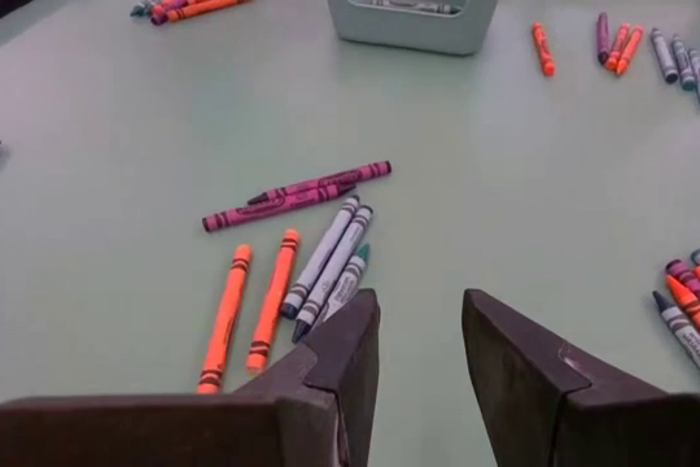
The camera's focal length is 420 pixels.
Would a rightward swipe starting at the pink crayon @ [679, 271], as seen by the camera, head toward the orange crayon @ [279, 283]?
no
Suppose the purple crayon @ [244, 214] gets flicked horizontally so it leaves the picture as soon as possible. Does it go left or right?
left
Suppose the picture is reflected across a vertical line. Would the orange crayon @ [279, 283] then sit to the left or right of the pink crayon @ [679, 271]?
right
